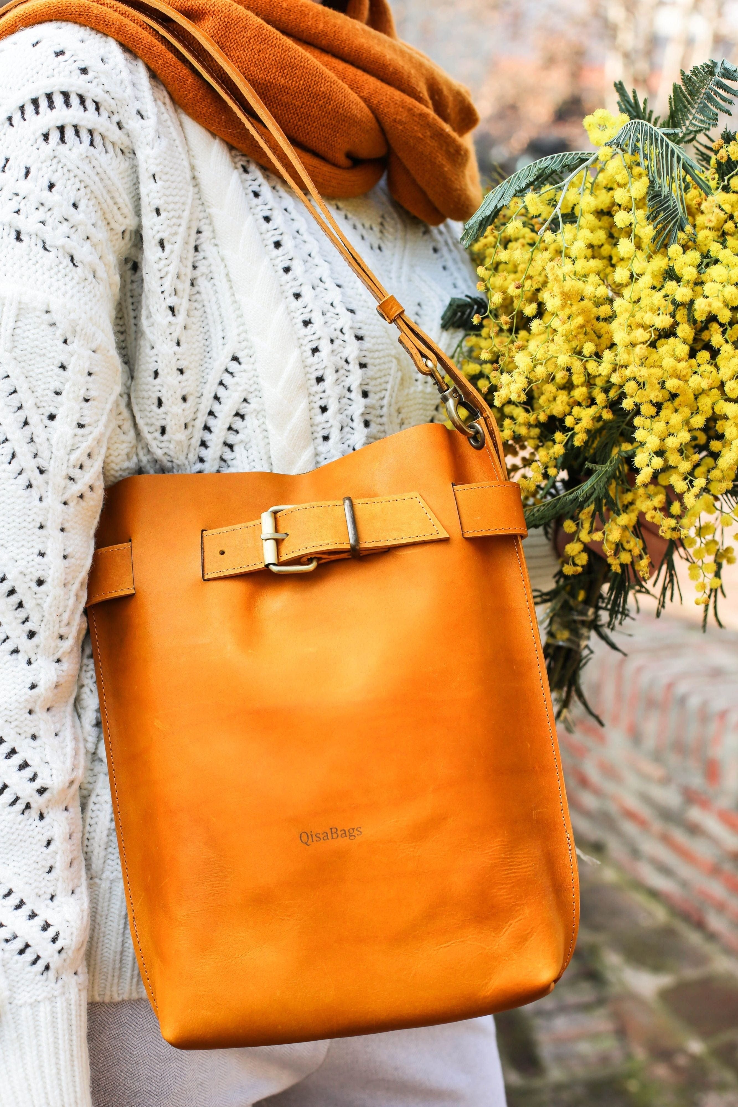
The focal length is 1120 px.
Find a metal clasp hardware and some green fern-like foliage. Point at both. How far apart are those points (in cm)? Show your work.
Metal clasp hardware: at (273, 544), depth ≈ 63.3 cm
Green fern-like foliage: at (523, 186), depth ≈ 68.6 cm
Offset in the image plane ≈ 26.6 cm
Depth offset = 68.6 - 63.3 = 5.3 cm
Total distance = √(offset in the image plane² + depth offset²) = √(26.6² + 5.3²) = 27.1 cm
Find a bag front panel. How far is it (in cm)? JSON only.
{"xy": [333, 763], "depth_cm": 62.2}
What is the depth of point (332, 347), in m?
0.696
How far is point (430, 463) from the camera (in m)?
0.648
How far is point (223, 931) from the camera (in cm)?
62.1
